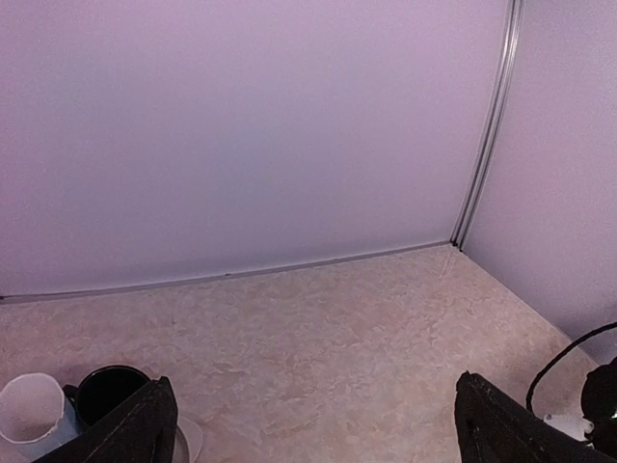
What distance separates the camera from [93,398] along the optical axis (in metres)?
0.28

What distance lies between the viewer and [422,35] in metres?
0.58

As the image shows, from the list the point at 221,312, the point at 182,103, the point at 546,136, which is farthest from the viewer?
the point at 546,136

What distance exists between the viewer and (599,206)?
1.791 feet

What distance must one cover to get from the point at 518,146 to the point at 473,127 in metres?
0.12

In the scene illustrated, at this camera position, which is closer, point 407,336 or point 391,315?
point 407,336

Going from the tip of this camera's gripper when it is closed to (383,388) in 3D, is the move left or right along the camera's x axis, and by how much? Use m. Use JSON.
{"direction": "right", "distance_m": 0.104}

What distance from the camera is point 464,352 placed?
1.707 feet

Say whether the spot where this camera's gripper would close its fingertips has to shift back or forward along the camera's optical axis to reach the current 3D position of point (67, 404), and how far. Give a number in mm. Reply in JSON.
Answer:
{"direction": "forward", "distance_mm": 135}

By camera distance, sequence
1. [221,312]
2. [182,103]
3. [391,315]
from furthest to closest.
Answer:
[391,315]
[221,312]
[182,103]

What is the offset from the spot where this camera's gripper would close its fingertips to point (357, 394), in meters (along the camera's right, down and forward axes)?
(0.064, 0.173, 0.336)

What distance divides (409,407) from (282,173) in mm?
441

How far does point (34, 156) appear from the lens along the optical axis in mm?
397

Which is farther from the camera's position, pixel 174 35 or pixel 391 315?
pixel 391 315

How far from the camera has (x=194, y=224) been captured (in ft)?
1.91

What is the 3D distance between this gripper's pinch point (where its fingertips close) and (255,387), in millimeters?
372

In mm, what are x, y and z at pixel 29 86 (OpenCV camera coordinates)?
(-410, -213, 346)

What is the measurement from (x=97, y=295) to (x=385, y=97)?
0.65 m

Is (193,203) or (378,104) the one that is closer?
(193,203)

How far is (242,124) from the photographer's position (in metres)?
0.53

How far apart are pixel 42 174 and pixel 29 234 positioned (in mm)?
115

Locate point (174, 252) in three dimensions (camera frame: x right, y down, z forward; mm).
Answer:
(-247, 37, 589)

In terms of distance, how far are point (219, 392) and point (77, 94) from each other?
1.539 ft

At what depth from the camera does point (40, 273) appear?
1.581ft

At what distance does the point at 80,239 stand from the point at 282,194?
379mm

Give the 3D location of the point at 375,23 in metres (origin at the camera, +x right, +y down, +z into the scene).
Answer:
(0.121, -0.381, 0.535)

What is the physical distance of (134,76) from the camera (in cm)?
42.1
